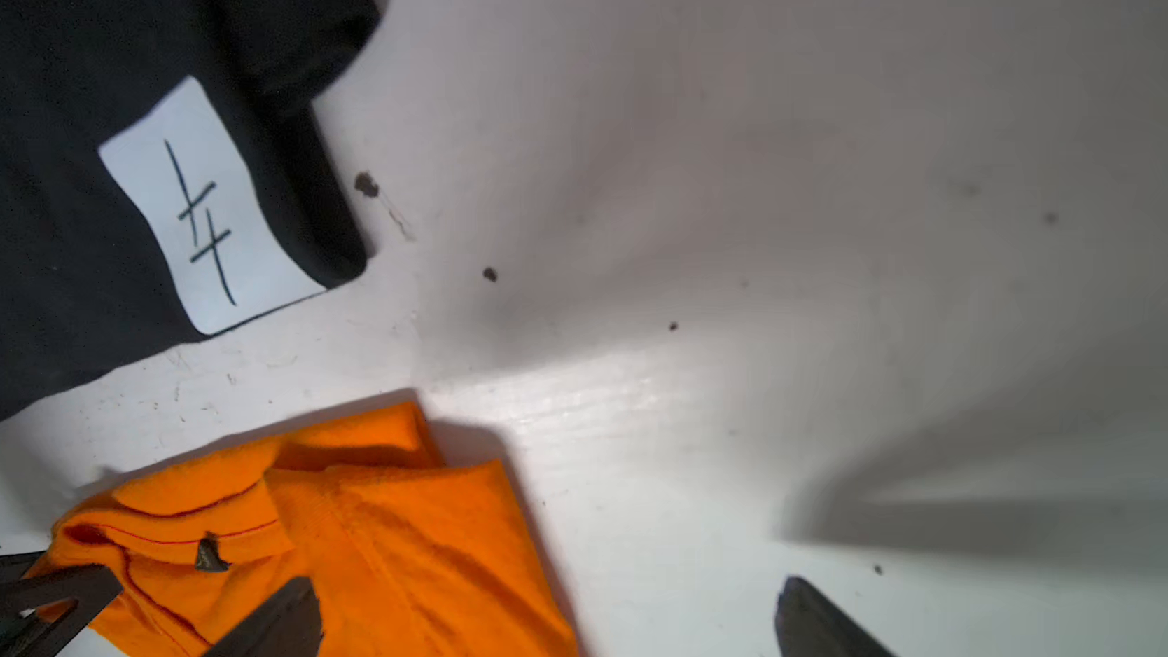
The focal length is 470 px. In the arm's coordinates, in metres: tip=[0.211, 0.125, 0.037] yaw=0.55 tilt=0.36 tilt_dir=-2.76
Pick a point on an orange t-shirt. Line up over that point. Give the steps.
Orange t-shirt: pixel (417, 572)
Spot straight below the gripper: (588, 498)
Gap right in the image ≈ -0.045 m
Gap up in the image ≈ -0.027 m
Image right, in the arm's axes = (cos(yaw), sin(yaw)) = (cos(0.55), sin(0.55)) = (0.853, 0.523)
Image up, in the arm's axes = (-sin(yaw), cos(yaw)) = (-0.523, 0.853)
Move = gap right * image right + gap up * image up = -0.045 * (0.853, 0.523) + (-0.027) * (-0.523, 0.853) = (-0.024, -0.047) m
Target = tip + move = (0.211, 0.125) + (-0.024, -0.047) = (0.187, 0.078) m
Length of the move = sqrt((-0.024)^2 + (-0.047)^2) = 0.053 m
Lined up before moving (within 0.02 m)? 0.053 >= 0.02, so no
